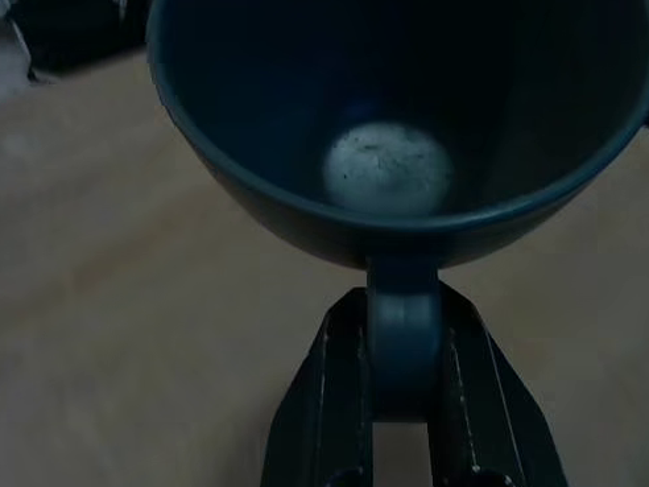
Work out which of the surface at <362, 181> and the surface at <511, 214> is closer to the camera. -> surface at <511, 214>
Next, the distance between the bowl @ <404, 89> and the surface at <362, 181>. I need it in mm. Digits only. -> 28
Is the bowl @ <404, 89> less than 110 millimetres out from the lens? (yes/no) -> No.
Depth to the surface at <62, 304>, please. I need it in mm. Digits only. -> 284
Less than 480 millimetres between the lens and the surface at <75, 277>? (yes/no) -> Yes.
What's the distance to the surface at <65, 335> from the camera position? I need it in mm. Digits only. -> 270
